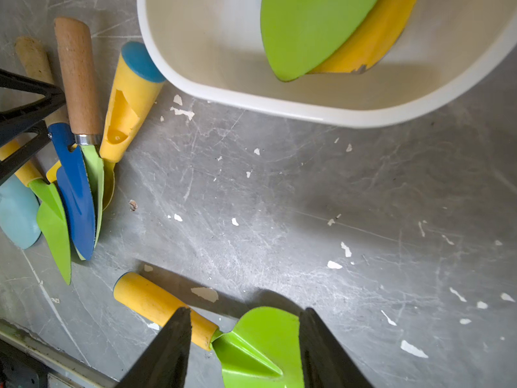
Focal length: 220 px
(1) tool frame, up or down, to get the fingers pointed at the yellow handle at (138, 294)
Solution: Down
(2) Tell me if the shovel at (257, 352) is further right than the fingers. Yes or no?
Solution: Yes
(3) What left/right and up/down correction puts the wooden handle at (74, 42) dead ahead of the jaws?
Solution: Left by 128 mm, then up by 111 mm
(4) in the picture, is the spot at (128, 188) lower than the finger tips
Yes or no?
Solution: No
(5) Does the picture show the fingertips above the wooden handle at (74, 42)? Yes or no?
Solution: No
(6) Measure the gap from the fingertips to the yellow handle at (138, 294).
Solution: Roughly 128 mm
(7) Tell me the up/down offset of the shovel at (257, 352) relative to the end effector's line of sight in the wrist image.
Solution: Down by 77 mm
